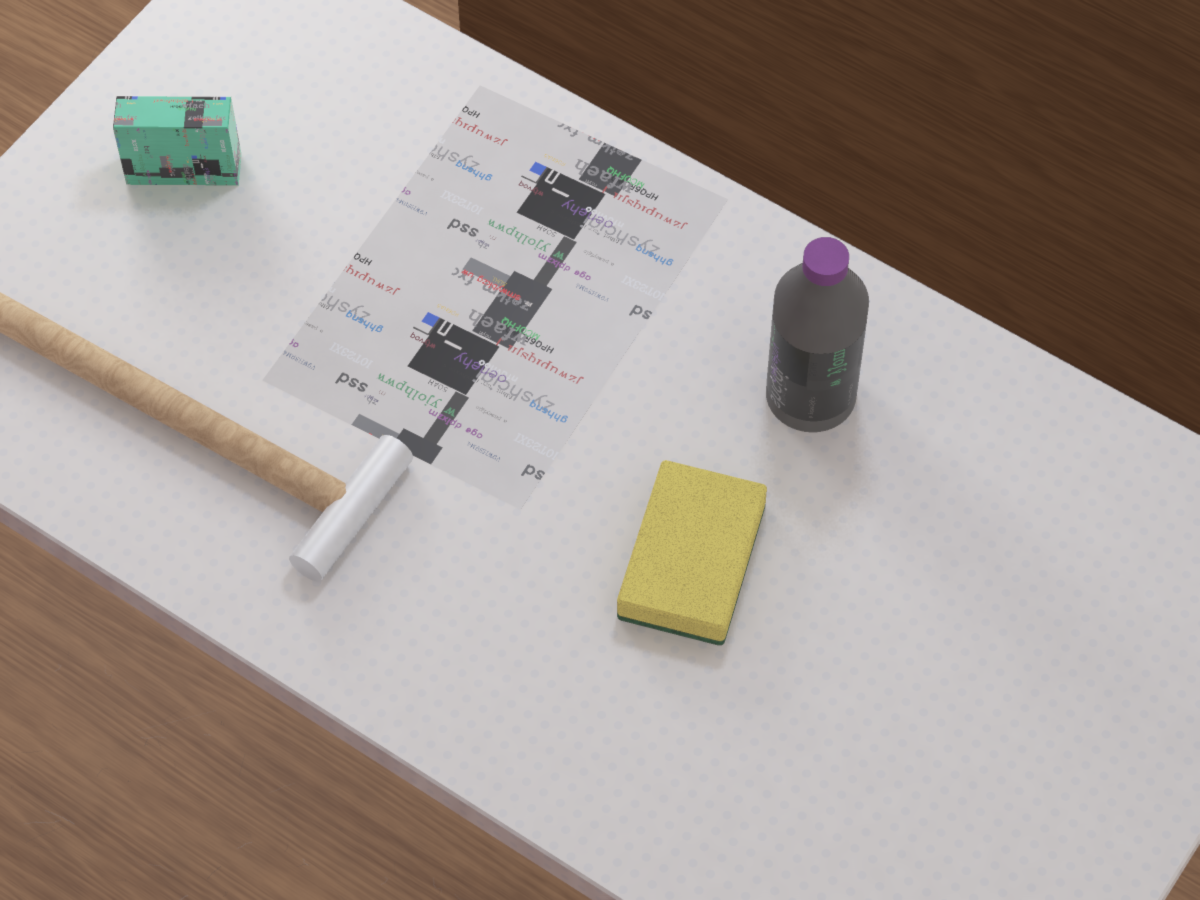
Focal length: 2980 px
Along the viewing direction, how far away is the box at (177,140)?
7.0 ft
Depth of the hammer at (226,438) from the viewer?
6.7 ft
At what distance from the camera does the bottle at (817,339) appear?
6.4 ft
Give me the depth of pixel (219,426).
6.7 ft
